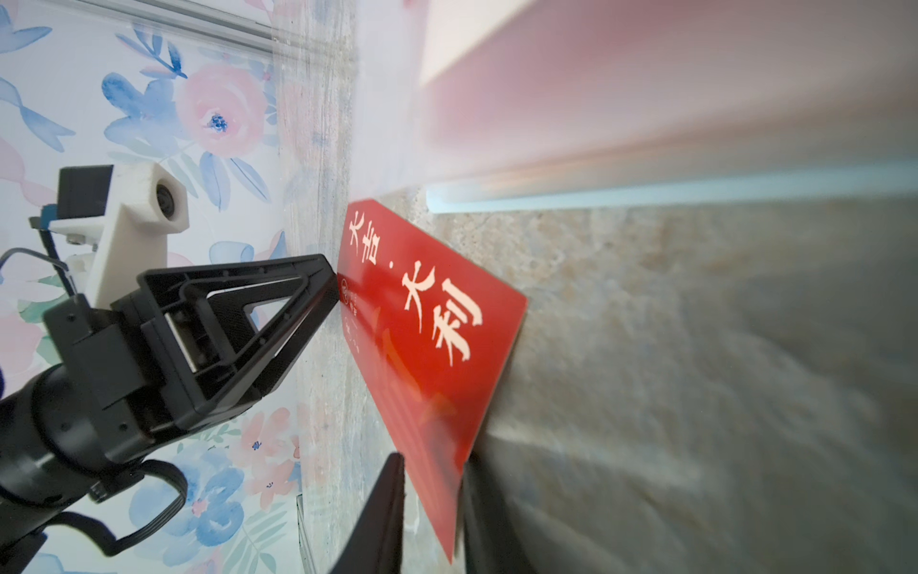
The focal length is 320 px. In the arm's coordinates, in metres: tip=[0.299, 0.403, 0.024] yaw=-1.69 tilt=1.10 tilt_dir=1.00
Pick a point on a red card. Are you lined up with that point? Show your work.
Red card: pixel (431, 317)
Spot straight below the gripper: (462, 462)
Error right in the picture ≈ -0.018 m
Error up in the picture ≈ 0.039 m
Picture right, in the arm's axes = (cos(yaw), sin(yaw)) = (cos(-1.69), sin(-1.69)) = (-0.119, -0.993)
Picture up, in the arm's axes = (-sin(yaw), cos(yaw)) = (0.993, -0.119)
Move = error right × picture right + error up × picture up = -0.018 × (-0.119, -0.993) + 0.039 × (0.993, -0.119) = (0.041, 0.013) m
Goal = tip + move = (0.299, 0.403) + (0.041, 0.013) = (0.340, 0.416) m
Distance to move = √(0.041² + 0.013²) = 0.043 m
Lined up (within 0.02 m)? 0.043 ≥ 0.02, so no
